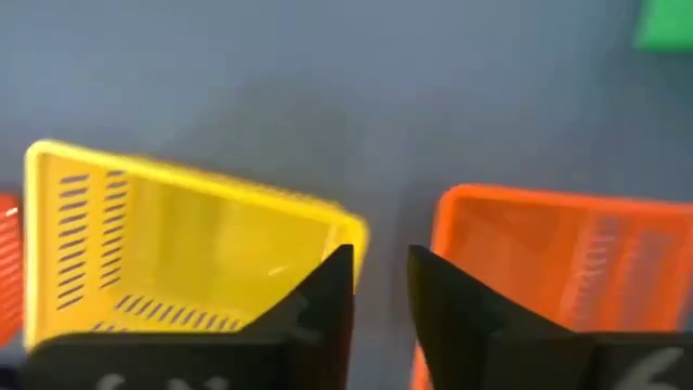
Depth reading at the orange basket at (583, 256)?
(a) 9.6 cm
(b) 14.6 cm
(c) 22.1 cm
c
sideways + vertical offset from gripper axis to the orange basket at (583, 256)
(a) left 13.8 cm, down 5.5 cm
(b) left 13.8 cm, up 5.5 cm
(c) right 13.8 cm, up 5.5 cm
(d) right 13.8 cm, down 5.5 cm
d
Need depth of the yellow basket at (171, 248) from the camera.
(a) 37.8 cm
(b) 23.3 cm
b
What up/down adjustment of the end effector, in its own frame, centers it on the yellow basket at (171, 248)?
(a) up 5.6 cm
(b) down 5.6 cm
b
